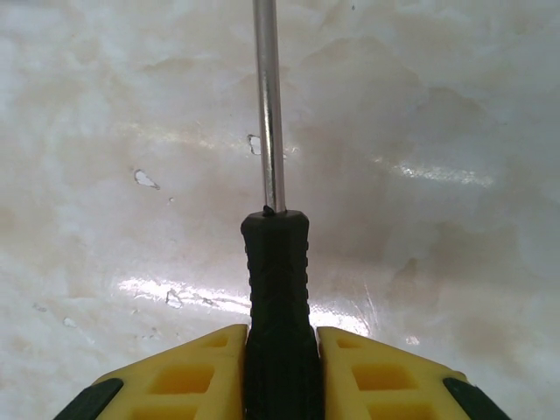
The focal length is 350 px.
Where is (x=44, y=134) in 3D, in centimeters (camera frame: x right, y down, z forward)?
(-10.3, -3.5, 14.8)

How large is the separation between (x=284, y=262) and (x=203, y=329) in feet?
0.312

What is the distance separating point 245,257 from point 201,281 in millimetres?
23

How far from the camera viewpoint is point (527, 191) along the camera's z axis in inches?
4.92

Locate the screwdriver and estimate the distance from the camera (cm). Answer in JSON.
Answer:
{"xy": [278, 289], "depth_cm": 7.6}

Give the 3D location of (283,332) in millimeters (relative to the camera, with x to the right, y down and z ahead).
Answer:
(1, 27, 77)

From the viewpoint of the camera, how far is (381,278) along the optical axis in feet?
0.453

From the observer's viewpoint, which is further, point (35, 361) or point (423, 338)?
point (35, 361)

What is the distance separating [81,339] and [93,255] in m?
0.043

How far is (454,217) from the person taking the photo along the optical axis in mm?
130

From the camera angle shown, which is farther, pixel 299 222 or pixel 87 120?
pixel 87 120

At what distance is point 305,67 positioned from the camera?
0.128m

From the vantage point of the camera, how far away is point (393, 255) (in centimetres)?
13.6

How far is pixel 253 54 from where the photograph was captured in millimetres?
130

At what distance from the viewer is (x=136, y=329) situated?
0.158 meters

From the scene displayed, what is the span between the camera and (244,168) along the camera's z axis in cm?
13.8

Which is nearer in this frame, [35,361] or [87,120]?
[87,120]

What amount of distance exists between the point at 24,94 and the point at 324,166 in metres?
0.132
